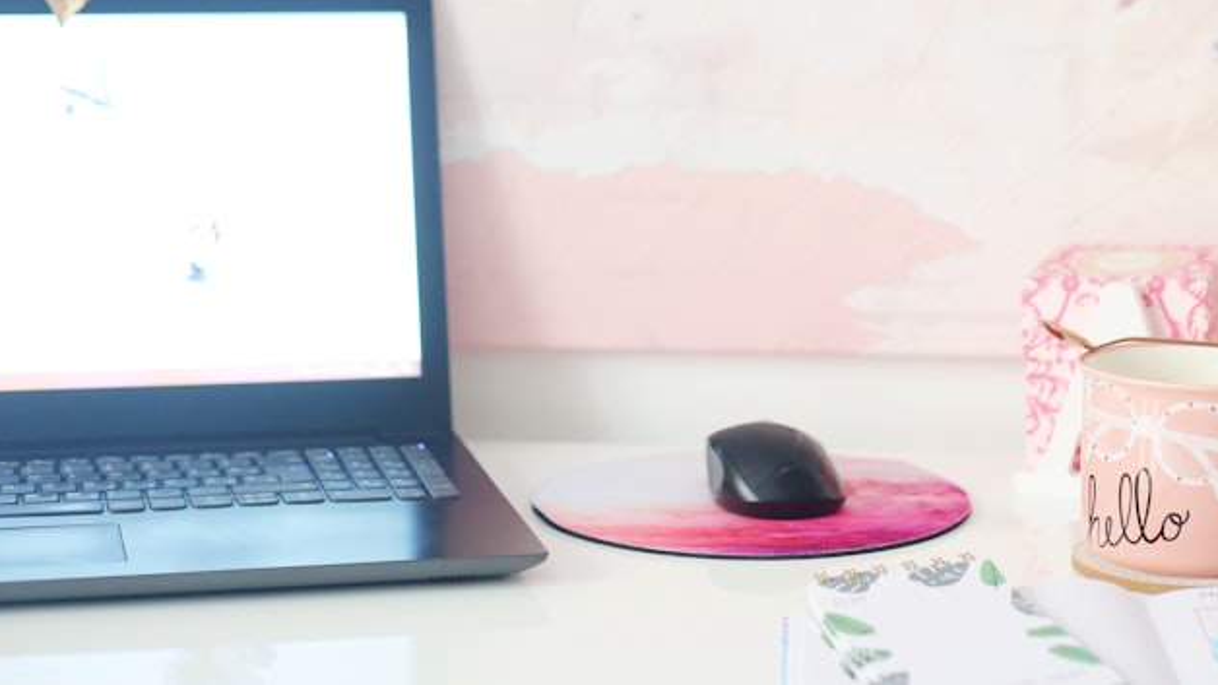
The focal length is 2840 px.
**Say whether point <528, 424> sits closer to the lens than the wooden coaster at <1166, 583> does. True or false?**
false

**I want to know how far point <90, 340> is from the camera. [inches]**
54.4 inches

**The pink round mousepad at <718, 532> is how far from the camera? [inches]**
50.8 inches

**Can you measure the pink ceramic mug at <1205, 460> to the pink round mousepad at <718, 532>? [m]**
0.227 metres

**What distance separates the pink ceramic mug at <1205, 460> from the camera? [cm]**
121.9 centimetres

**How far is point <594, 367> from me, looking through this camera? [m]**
1.487 metres

